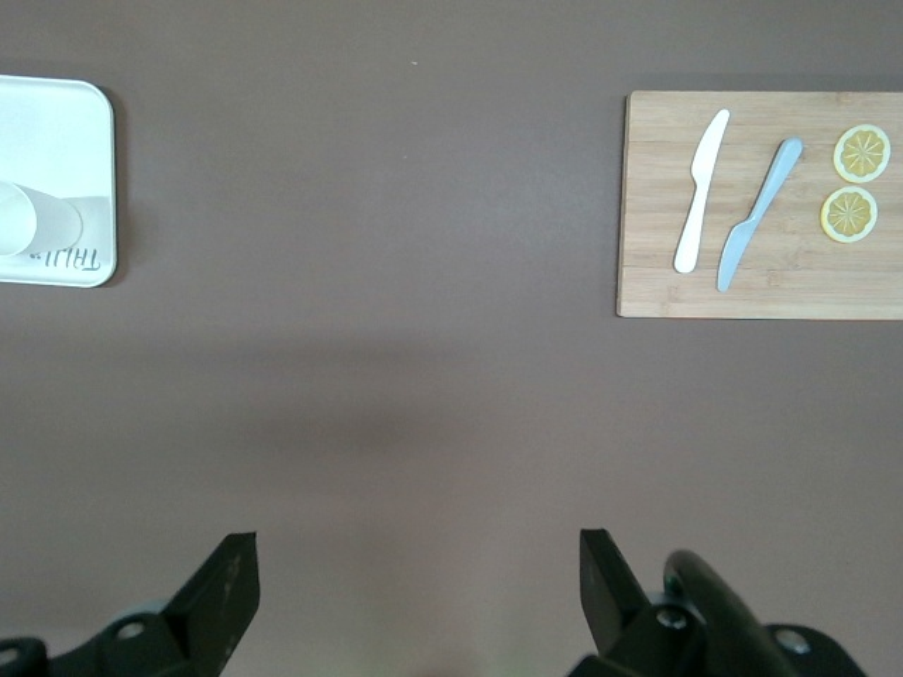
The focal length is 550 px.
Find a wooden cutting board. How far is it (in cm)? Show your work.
Position in the image: (795, 274)
Edges: (760, 92), (760, 316)
Size in the image = 316 - 92 = 224 px
True size: about 23.8 cm
Distance from the camera = focal length * true size / size in the image = 550 * 23.8 / 224 = 58.4 cm
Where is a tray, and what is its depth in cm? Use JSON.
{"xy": [54, 120], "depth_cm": 58.8}
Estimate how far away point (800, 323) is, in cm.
61.3
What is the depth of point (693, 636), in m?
0.098
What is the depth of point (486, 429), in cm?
63.5
